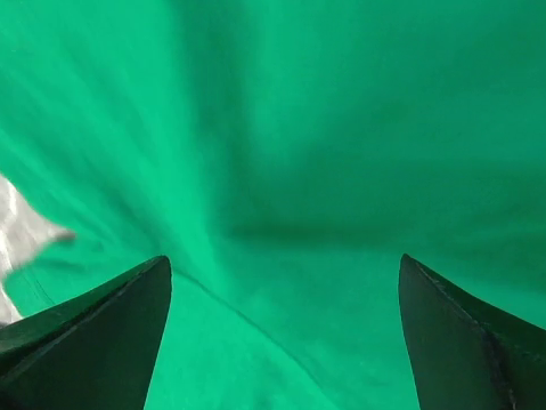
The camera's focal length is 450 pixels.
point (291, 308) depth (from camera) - 196 mm
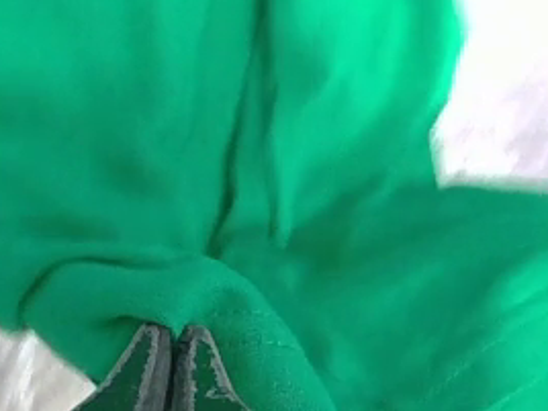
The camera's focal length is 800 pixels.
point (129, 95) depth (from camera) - 248 mm
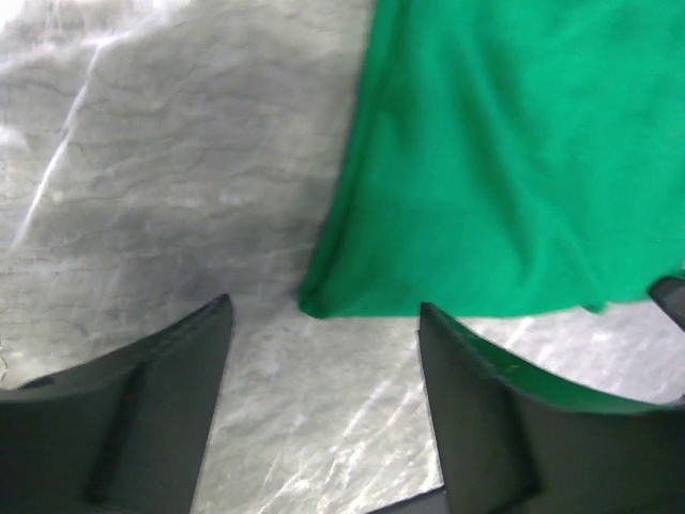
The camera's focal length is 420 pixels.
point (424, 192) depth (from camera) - 159 mm
